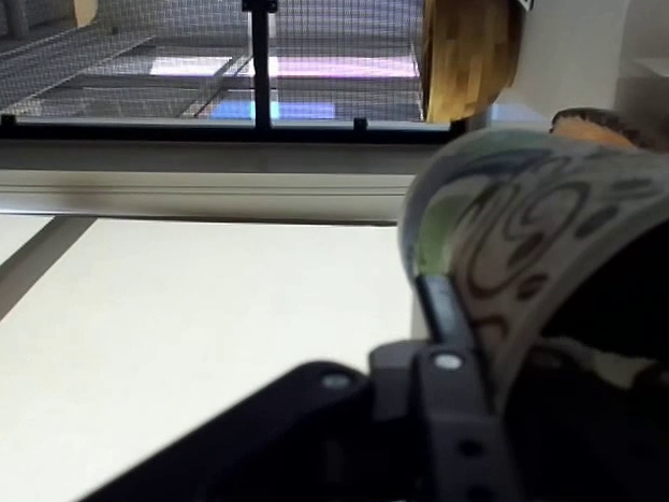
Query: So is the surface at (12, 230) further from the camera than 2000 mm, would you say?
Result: Nope
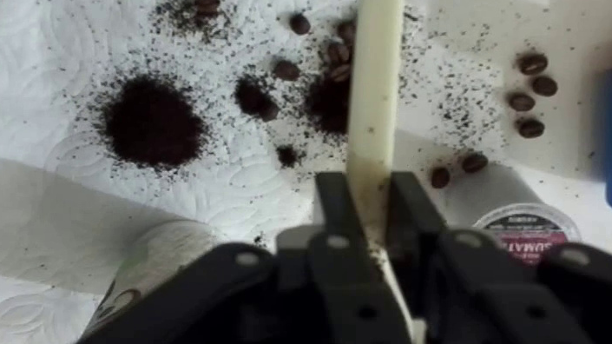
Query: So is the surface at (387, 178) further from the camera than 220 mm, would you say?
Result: Nope
